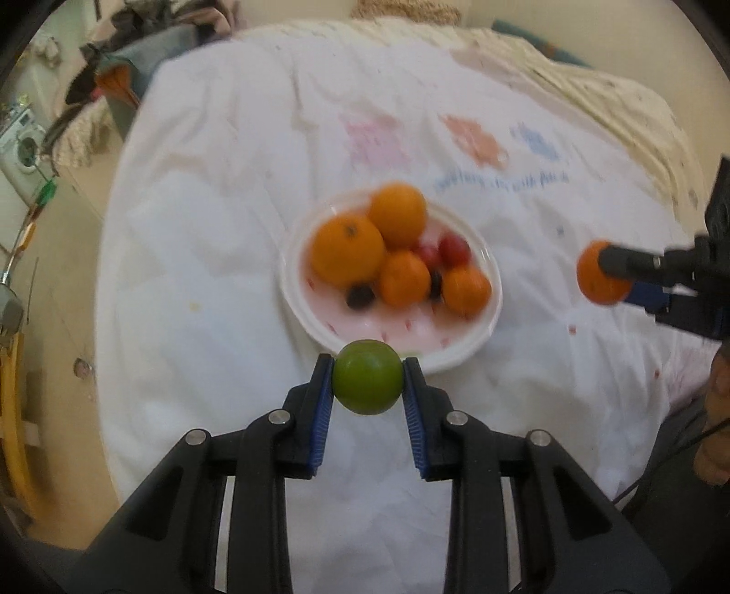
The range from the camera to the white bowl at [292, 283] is 8.8 in.
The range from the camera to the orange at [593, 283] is 5.1 in.
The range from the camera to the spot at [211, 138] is 11.9 in.
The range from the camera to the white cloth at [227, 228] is 9.8 in.
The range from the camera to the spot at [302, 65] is 17.0 in.
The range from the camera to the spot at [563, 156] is 15.4 in.
